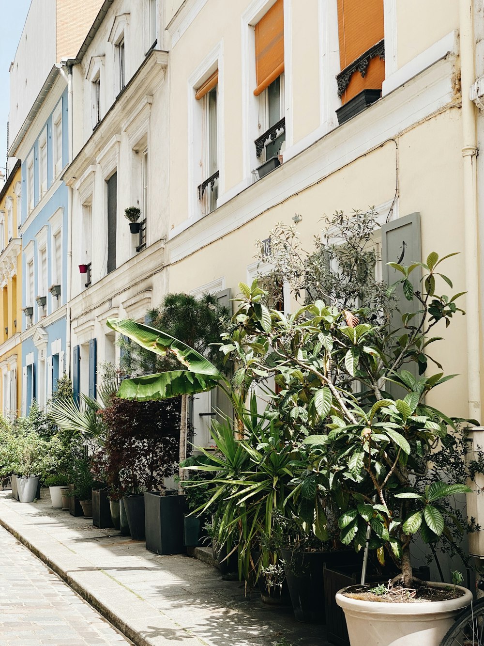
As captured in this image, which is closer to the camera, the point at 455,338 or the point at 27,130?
the point at 455,338

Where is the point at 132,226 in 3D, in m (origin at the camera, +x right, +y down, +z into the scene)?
(-1.95, -1.72, 14.41)

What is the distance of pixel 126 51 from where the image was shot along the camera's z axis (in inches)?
609

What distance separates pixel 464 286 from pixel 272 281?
162cm

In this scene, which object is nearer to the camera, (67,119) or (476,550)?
(476,550)

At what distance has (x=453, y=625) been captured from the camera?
4.50 metres

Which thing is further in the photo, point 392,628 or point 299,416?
point 299,416

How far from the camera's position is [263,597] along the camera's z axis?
6801 mm

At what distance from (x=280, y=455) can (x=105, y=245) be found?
36.8 ft

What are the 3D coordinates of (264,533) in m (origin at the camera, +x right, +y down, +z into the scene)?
(0.18, 1.63, 6.27)

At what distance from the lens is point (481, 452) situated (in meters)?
5.20

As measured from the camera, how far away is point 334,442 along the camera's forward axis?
5.04m

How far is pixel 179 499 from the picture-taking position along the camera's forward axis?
30.3 ft

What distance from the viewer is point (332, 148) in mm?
7902

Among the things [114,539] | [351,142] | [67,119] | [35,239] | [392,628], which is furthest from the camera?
[35,239]

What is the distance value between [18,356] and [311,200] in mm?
19601

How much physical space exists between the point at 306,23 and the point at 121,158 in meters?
7.45

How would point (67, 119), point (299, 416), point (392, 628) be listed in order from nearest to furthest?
1. point (392, 628)
2. point (299, 416)
3. point (67, 119)

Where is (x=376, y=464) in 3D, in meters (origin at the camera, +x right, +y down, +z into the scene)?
(0.82, 0.86, 4.92)

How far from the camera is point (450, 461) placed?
555 centimetres

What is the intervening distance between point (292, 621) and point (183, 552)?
3313mm

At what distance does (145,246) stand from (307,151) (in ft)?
20.8

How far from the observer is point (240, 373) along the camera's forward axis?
18.8ft
